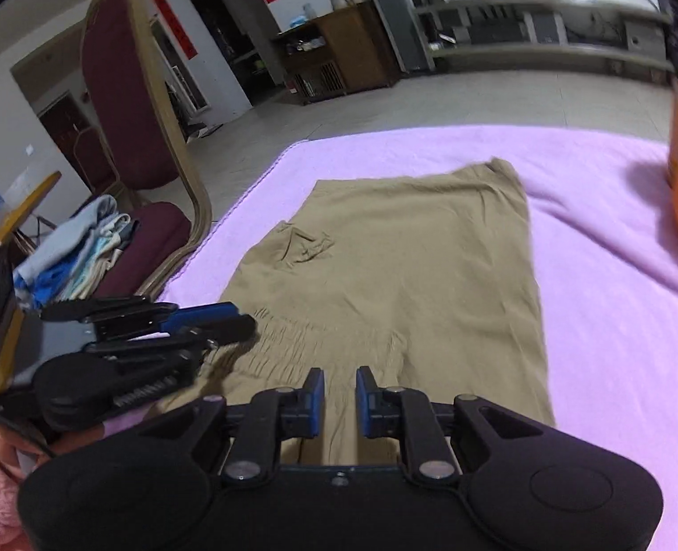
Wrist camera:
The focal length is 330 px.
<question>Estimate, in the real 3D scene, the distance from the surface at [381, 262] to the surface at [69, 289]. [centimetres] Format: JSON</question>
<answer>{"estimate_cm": 45.0}</answer>
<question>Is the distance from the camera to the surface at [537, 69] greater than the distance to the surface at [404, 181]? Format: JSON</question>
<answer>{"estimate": true}</answer>
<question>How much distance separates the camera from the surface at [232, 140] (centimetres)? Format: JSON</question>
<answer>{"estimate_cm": 245.8}</answer>
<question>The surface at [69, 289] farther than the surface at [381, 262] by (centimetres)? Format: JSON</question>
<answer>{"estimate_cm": 10.6}</answer>
